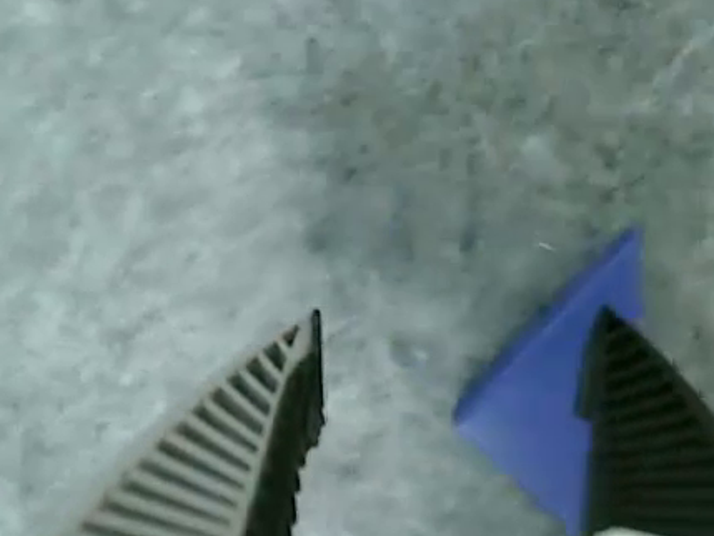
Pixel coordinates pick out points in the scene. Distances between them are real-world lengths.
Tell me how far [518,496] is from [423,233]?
0.180 ft

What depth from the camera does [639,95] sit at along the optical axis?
0.441 ft

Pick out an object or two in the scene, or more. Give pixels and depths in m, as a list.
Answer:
- blue triangle (546, 378): 0.134 m

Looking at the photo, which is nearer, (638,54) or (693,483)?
(693,483)

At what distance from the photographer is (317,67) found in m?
0.14

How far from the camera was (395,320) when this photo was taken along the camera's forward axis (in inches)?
5.63

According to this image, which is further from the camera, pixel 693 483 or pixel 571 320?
pixel 571 320

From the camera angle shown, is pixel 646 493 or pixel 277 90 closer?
pixel 646 493

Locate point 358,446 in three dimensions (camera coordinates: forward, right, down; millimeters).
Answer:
(147, 0, 35)

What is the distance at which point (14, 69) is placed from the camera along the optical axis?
0.14m

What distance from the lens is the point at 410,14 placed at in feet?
0.44

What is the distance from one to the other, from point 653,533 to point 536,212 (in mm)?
69

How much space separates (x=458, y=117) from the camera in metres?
0.14

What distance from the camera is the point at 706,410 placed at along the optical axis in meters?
0.10

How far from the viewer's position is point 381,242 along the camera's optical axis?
141 mm

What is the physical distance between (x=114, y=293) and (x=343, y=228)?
0.04 m

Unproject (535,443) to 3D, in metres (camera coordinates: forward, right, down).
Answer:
(0.136, 0.032, 0.032)
